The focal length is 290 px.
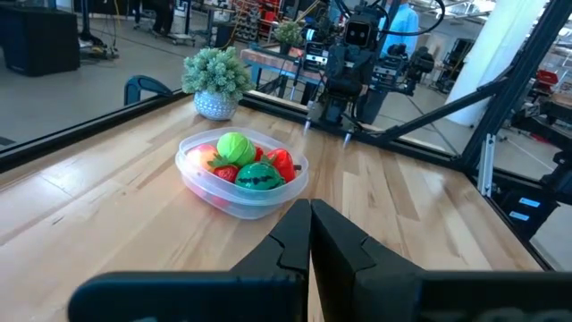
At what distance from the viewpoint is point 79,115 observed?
2328mm

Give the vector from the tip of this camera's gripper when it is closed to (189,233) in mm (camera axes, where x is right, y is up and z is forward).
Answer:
(-121, -58, 214)

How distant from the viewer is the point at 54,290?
0.762 ft

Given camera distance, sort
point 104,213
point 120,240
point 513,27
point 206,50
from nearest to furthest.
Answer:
point 120,240, point 104,213, point 206,50, point 513,27

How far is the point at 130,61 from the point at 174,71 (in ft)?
1.992

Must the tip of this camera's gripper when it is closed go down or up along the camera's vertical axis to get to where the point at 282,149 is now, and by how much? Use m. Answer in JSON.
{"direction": "up", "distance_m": 0.040}

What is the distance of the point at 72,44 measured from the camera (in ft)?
10.065

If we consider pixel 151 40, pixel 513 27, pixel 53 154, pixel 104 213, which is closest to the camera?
pixel 104 213

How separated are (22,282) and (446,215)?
1.878 feet

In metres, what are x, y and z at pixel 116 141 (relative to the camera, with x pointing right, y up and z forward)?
(-0.272, 0.035, 0.456)

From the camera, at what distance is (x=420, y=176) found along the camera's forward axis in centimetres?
64.1

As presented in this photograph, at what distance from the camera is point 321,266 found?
8.6 centimetres

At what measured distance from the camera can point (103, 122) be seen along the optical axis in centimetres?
47.3

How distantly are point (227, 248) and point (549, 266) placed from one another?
494mm

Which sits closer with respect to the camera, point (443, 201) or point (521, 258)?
point (521, 258)

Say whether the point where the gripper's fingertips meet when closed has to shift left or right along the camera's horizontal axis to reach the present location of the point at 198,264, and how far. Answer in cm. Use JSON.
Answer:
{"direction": "left", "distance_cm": 10.0}

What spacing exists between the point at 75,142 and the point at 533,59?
85.4cm

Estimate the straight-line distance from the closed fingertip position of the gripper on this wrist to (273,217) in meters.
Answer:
0.281

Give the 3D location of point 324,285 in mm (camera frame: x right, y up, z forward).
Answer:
(10, -35, 82)

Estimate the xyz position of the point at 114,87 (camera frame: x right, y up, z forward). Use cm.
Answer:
(-184.1, 81.2, 304.4)

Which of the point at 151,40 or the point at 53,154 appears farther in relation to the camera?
the point at 151,40

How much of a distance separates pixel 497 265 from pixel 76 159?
61.5 centimetres

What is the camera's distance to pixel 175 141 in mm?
503

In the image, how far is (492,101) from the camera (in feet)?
2.144

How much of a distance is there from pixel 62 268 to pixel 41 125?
245.3 centimetres

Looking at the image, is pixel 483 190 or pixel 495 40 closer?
pixel 483 190

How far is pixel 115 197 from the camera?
344mm
